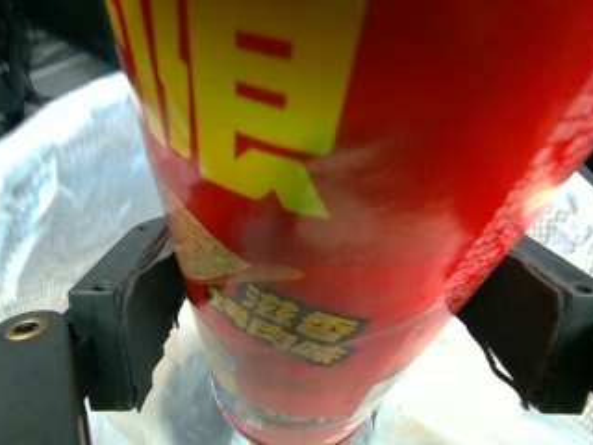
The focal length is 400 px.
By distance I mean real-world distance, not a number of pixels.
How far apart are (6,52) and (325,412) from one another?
1.879m

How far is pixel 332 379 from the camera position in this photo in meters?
0.077

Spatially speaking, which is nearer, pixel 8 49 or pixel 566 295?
pixel 566 295

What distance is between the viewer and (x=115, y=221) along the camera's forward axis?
0.660 feet

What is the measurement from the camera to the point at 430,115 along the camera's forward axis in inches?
1.46

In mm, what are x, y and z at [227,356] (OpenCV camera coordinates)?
(-14, 27, 81)

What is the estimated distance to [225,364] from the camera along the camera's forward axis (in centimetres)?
8.4

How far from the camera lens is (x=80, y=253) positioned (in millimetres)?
182

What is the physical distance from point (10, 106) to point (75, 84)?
283mm

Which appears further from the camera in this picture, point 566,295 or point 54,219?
point 54,219

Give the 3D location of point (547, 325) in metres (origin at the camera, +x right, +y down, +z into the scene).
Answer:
(0.045, 0.018, 0.073)

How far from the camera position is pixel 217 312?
0.070 metres

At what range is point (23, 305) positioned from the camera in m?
0.142

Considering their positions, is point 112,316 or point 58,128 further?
point 58,128

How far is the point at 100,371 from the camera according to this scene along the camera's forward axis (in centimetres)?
7.0

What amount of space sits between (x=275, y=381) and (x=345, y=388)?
0.014m

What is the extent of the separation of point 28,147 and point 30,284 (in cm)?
5.1

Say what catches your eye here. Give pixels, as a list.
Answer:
- red canister [308,204]
